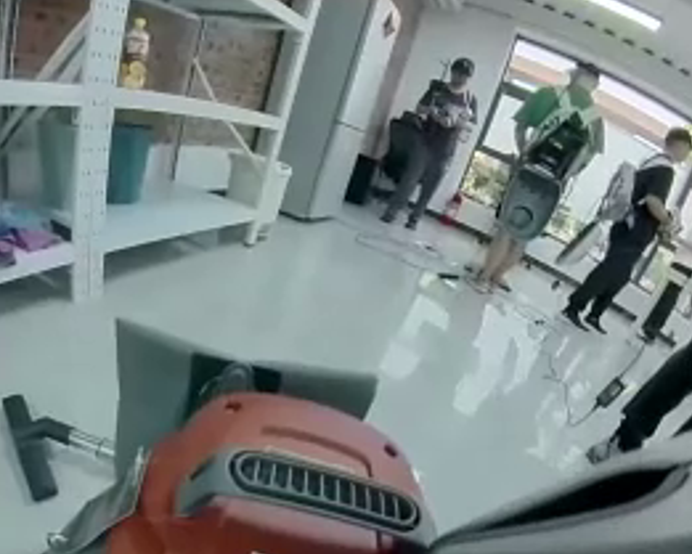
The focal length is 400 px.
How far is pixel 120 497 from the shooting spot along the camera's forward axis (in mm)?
178

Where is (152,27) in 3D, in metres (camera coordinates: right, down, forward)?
(-0.770, -1.135, 1.575)

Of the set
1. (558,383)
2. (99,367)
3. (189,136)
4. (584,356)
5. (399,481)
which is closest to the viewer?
(399,481)

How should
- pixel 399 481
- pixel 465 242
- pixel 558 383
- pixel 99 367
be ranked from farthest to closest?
1. pixel 465 242
2. pixel 558 383
3. pixel 99 367
4. pixel 399 481

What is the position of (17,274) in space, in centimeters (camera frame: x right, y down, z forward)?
(-76.4, -4.9, 76.8)

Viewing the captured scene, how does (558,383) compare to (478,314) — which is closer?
(558,383)

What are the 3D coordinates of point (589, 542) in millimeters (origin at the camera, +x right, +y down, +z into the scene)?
(69, 65, 88)

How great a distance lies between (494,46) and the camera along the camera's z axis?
472.1 centimetres

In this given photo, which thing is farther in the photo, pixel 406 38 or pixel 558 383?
pixel 406 38

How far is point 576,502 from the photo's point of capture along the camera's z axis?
120mm

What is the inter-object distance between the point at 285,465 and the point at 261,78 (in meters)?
2.672

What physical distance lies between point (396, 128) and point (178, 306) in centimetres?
415.4

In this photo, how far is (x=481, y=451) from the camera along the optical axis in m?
1.030

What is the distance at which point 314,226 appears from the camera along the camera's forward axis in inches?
104.03

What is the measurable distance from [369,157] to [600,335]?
2.468 m

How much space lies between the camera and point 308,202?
8.442ft

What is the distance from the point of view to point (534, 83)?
15.912ft

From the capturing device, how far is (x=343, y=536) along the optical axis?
182 mm

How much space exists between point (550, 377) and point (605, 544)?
6.260ft

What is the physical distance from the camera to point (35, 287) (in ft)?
3.197

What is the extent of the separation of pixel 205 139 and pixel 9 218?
1482 mm

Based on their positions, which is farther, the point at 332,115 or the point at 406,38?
the point at 406,38

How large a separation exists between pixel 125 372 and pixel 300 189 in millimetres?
2303
